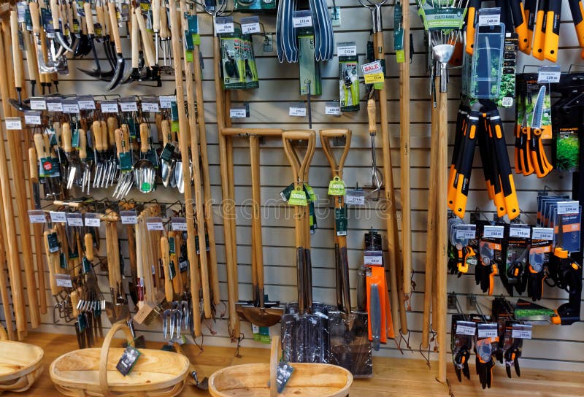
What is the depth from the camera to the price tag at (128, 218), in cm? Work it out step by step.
Edge pixels: (120, 217), (137, 217)
Real size across the view ≈ 9.6 cm
Apparent size = 137 - 120 = 17 px
Focal length ≈ 450 px
Depth = focal length × real size / apparent size = 450 × 9.6 / 17 = 254.1 cm
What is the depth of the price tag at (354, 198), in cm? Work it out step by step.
Edge pixels: (344, 197), (365, 197)
Real size across the view ≈ 11.0 cm
Apparent size = 365 - 344 = 21 px
Depth = focal length × real size / apparent size = 450 × 11.0 / 21 = 235.7 cm
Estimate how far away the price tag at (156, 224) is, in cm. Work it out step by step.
Edge pixels: (146, 223), (162, 223)
Real size across the view ≈ 9.4 cm
Apparent size = 162 - 146 = 16 px
Depth = focal length × real size / apparent size = 450 × 9.4 / 16 = 264.4 cm
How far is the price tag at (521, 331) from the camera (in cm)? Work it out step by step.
Edge pixels: (511, 331), (532, 331)
Real size across the view ≈ 10.8 cm
Apparent size = 532 - 511 = 21 px
Depth = focal length × real size / apparent size = 450 × 10.8 / 21 = 231.4 cm
